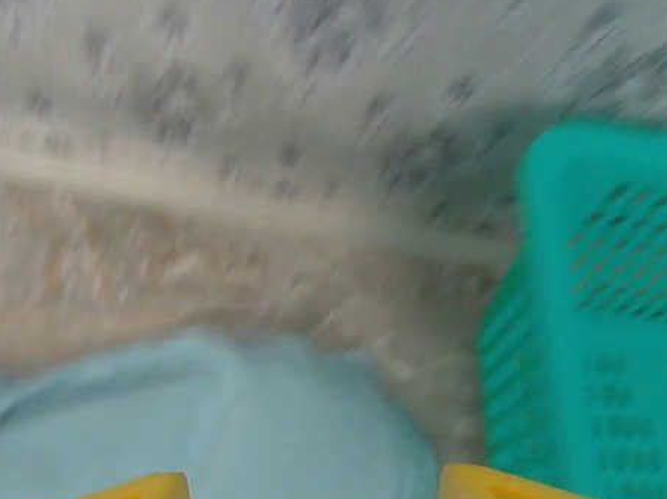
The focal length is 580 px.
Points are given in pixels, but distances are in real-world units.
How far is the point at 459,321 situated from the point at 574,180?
0.318ft

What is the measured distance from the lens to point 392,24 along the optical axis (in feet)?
0.701

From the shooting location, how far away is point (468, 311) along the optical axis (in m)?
0.290

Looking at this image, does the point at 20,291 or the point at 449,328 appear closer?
the point at 20,291

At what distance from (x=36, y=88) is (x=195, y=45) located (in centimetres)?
8.0

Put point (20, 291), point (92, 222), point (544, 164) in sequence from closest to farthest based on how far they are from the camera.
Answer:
point (544, 164), point (20, 291), point (92, 222)

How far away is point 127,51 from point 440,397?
199mm

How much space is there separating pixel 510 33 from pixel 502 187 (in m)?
0.098

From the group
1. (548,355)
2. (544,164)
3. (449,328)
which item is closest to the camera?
(548,355)

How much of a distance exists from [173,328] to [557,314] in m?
0.154

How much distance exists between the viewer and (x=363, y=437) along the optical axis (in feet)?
0.809

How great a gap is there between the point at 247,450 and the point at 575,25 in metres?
0.202

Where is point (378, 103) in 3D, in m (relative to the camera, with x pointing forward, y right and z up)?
(0.249, 0.018, 0.061)

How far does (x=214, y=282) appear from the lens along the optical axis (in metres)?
0.260

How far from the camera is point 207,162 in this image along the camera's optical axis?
0.939ft

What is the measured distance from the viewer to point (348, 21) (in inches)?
8.38

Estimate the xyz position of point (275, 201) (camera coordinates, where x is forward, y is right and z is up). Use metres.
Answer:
(0.289, -0.029, 0.024)

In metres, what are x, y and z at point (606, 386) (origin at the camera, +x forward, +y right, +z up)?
(0.291, 0.136, -0.069)

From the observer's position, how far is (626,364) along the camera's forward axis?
29.9 cm

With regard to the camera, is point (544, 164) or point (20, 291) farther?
point (20, 291)

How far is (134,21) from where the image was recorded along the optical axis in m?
0.216

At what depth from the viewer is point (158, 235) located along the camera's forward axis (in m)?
0.263

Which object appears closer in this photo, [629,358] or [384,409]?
[384,409]
